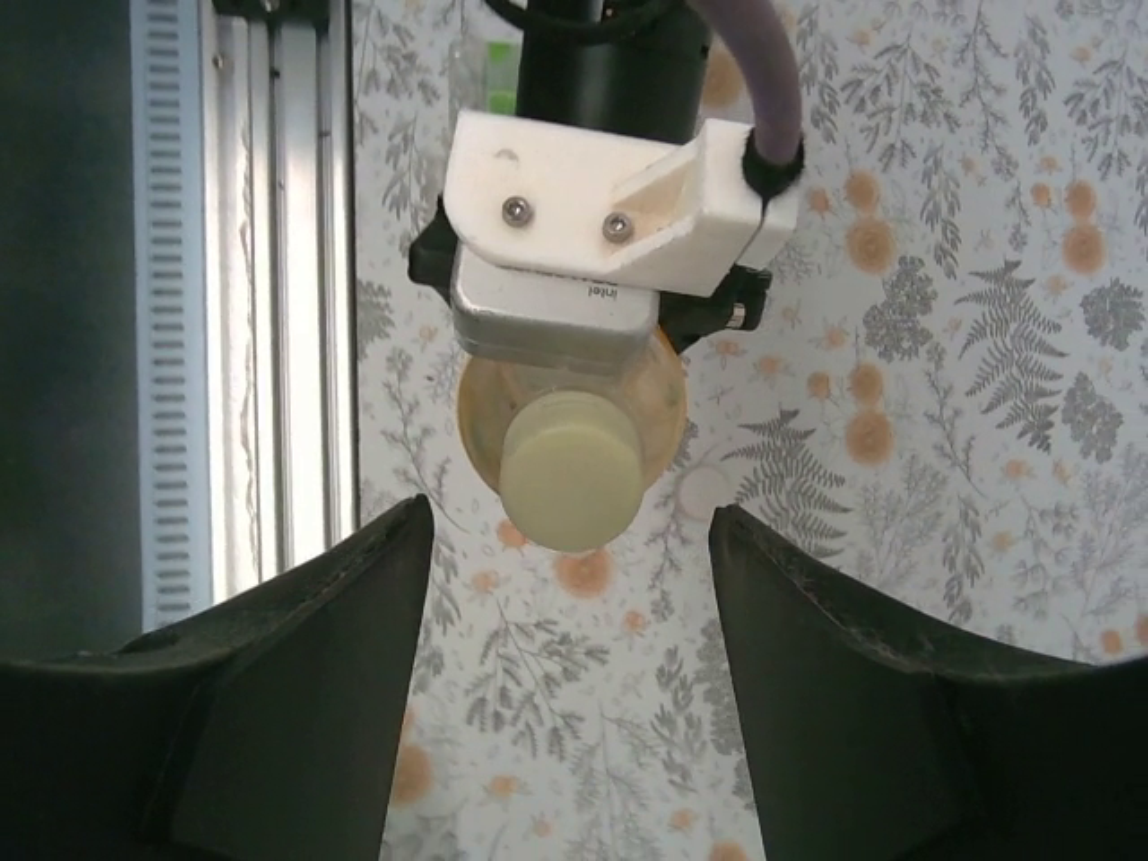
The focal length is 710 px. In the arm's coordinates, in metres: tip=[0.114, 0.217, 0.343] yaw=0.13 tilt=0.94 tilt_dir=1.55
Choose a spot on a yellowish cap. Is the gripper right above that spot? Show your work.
Yellowish cap: at (571, 481)
Where the gripper would land: (569, 518)
Gap right in the image ≈ 0.000 m
Gap up in the image ≈ 0.008 m
Image right, in the arm's axes = (cos(yaw), sin(yaw)) = (cos(0.13), sin(0.13)) = (0.992, 0.130)
Image up, in the arm's axes = (-sin(yaw), cos(yaw)) = (-0.130, 0.992)
Move = gap right × image right + gap up × image up = 0.000 × (0.992, 0.130) + 0.008 × (-0.130, 0.992) = (-0.001, 0.008) m
New position = tip + move = (0.114, 0.217) + (-0.001, 0.008) = (0.113, 0.225) m
Distance to move = √((-0.001)² + 0.008²) = 0.008 m
Lined up (within 0.02 m)? 0.008 < 0.02, so yes
